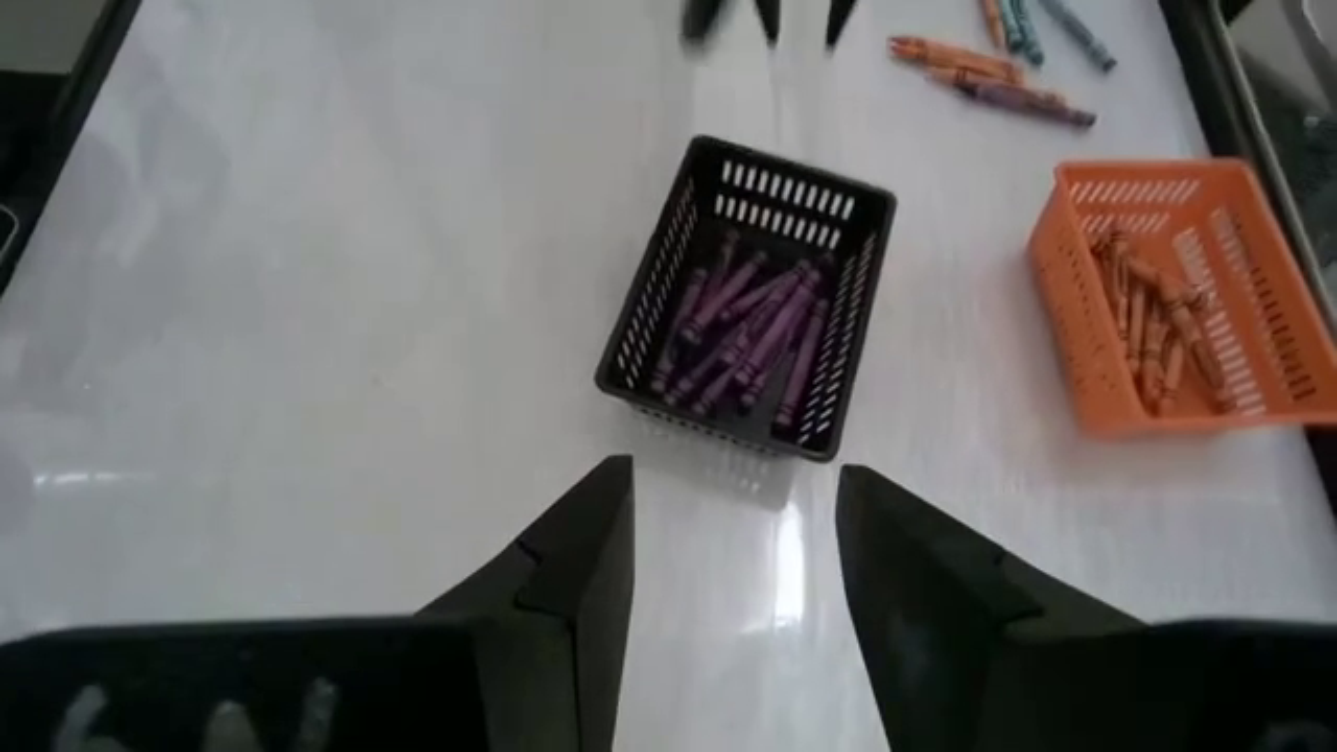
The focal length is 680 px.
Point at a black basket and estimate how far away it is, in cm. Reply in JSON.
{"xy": [801, 212], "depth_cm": 38.2}
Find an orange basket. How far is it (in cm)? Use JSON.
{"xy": [1191, 209], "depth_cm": 39.4}
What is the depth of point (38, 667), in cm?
3.7
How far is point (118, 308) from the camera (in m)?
0.368
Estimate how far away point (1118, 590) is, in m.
0.340
